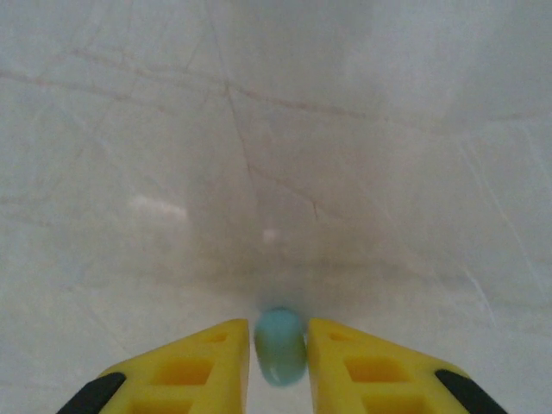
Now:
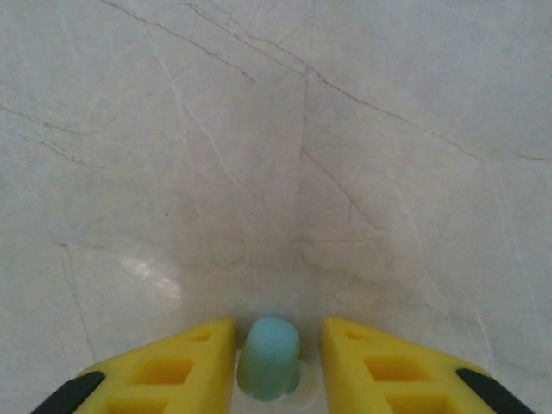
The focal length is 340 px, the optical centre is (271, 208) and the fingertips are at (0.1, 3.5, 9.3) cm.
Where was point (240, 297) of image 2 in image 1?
[236, 298]
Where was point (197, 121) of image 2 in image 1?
[136, 165]
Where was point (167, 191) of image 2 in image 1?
[136, 230]
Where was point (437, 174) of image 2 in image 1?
[398, 157]
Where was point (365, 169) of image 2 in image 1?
[319, 169]
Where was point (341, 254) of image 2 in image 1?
[318, 247]
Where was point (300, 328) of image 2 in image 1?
[300, 313]
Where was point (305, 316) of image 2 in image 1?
[302, 303]
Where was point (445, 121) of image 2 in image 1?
[395, 103]
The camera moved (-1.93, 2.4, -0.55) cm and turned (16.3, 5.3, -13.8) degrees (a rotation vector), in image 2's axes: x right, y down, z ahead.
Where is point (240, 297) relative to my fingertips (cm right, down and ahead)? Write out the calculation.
In image 1: (236, 298)
Lens distortion: small
Without the rotation = (236, 298) rotated by (-16.3, -5.3, 13.8) degrees = (161, 398)
Parallax in y = 398 - 297 = 101 px
Pixels from centre = 398 - 208 = 190 px
Depth = (focal length × move down - pixels from centre × move ahead) / parallax = (340 × 2.4 - 190 × (-0.55)) / 101 = (816 - (-104.5)) / 101 = 920.5 / 101 = 9.1 cm
Right of the camera = (x - centre x) × depth / focal length = (240 - 271) × 9.1 / 340 = -0.8 cm
Down from the camera = (y - centre y) × depth / focal length = (297 - 208) × 9.1 / 340 = 2.4 cm
Offset = (right, down, depth) - fingertips = (-0.8, 2.4, 9.1) - (0.1, 3.5, 9.3) = (-0.9, -1.1, -0.2) cm
Would closing now pinch that exact spot? maybe
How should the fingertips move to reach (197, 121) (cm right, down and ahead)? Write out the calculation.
In image 1: (136, 165)
Lens distortion: small
Without the rotation = (136, 165) rotated by (-16.3, -5.3, 13.8) degrees = (103, 226)
Parallax in y = 226 - 121 = 105 px
Pixels from centre = 226 - 208 = 18 px
Depth = (focal length × move down - pixels from centre × move ahead) / parallax = (340 × 2.4 - 18 × (-0.55)) / 105 = (816 - (-9.9)) / 105 = 825.9 / 105 = 7.9 cm
Right of the camera = (x - centre x) × depth / focal length = (197 - 271) × 7.9 / 340 = -1.7 cm
Down from the camera = (y - centre y) × depth / focal length = (121 - 208) × 7.9 / 340 = -2.0 cm
Offset = (right, down, depth) - fingertips = (-1.7, -2.0, 7.9) - (0.1, 3.5, 9.3) = (-1.8, -5.5, -1.4) cm
Would closing now pinch that exact spot? no
